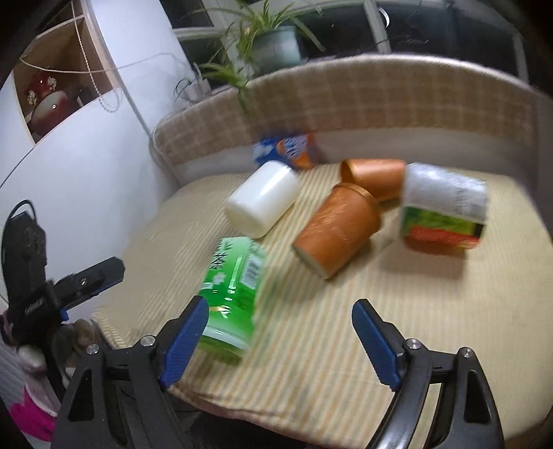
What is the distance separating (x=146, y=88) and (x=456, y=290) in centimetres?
83.7

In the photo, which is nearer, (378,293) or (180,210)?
(378,293)

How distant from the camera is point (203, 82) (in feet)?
1.79

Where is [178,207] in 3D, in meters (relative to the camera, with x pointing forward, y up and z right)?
(0.476, 0.080, -0.242)

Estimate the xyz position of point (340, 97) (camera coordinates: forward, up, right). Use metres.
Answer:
(0.299, 0.247, 0.110)

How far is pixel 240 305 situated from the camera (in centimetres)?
18.5

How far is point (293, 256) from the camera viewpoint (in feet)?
0.86

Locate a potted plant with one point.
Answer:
(273,45)

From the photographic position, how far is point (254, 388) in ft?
0.55

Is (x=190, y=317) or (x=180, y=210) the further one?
(x=180, y=210)

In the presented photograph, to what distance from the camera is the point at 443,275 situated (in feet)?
0.57

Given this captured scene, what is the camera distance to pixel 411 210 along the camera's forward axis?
17.4cm

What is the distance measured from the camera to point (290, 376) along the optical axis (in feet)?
0.55

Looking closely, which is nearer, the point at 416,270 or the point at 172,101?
the point at 416,270

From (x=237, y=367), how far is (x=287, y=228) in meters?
0.20

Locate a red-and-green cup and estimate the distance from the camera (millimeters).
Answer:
[444,211], 155 millimeters

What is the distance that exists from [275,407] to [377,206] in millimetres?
220

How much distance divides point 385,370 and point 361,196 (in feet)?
0.56

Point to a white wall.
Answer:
(86, 145)

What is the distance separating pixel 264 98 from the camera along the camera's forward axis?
1.133 ft
